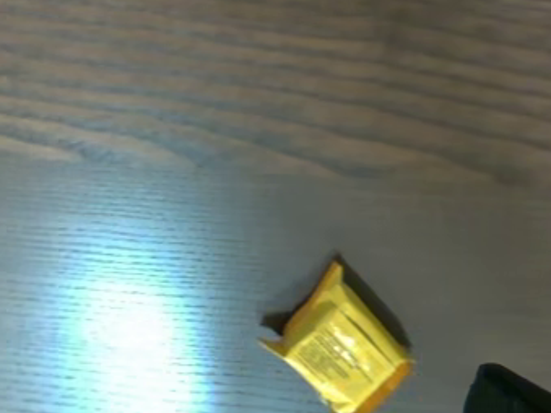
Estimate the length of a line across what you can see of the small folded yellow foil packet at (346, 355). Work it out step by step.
Physical size: about 6.8 cm
Opposite edges: (304, 302), (383, 401)
Size in pixels = sqrt((383 - 304)^2 + (401 - 302)^2) = 127 px
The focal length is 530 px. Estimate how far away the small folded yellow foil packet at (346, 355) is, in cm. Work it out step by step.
Depth = focal length * physical size / size in pixels = 530 * 6.8 / 127 = 28.4 cm
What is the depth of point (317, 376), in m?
0.275
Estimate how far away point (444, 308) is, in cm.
29.9
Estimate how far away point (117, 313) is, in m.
0.297
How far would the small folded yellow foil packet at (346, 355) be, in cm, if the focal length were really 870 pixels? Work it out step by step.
Depth = focal length * physical size / size in pixels = 870 * 6.8 / 127 = 46.6 cm
